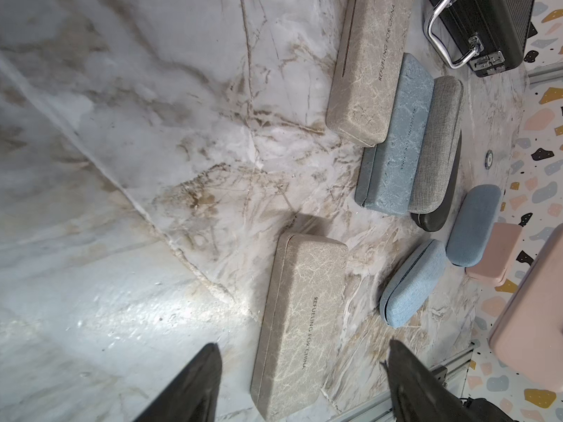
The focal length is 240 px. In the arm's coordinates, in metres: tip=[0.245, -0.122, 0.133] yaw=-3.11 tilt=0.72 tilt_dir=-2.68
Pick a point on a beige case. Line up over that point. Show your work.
Beige case: pixel (377, 21)
Going straight down, the gripper lands at: (208, 263)
Gap right in the image: about 0.153 m
Gap up in the image: about 0.193 m
Image right, in the arm's axes = (cos(yaw), sin(yaw)) = (cos(-3.11), sin(-3.11)) = (-1.000, -0.032)
Image up, in the arm's axes = (-sin(yaw), cos(yaw)) = (0.032, -1.000)
Move = gap right * image right + gap up * image up = 0.153 * (-1.000, -0.032) + 0.193 * (0.032, -1.000) = (-0.147, -0.198) m
New position = tip + move = (0.245, -0.122) + (-0.147, -0.198) = (0.098, -0.320) m
Distance to move = sqrt((-0.147)^2 + (-0.198)^2) = 0.247 m
Already lined up (within 0.02 m)? 0.247 >= 0.02, so no
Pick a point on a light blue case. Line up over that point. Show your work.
Light blue case: pixel (389, 160)
Going straight down, the gripper lands at: (208, 263)
Gap right in the image: about 0.185 m
Gap up in the image: about 0.078 m
Image right, in the arm's axes = (cos(yaw), sin(yaw)) = (cos(-3.11), sin(-3.11)) = (-1.000, -0.032)
Image up, in the arm's axes = (-sin(yaw), cos(yaw)) = (0.032, -1.000)
Move = gap right * image right + gap up * image up = 0.185 * (-1.000, -0.032) + 0.078 * (0.032, -1.000) = (-0.183, -0.084) m
New position = tip + move = (0.245, -0.122) + (-0.183, -0.084) = (0.062, -0.206) m
Distance to move = sqrt((-0.183)^2 + (-0.084)^2) = 0.201 m
Already lined up (within 0.02 m)? 0.201 >= 0.02, so no
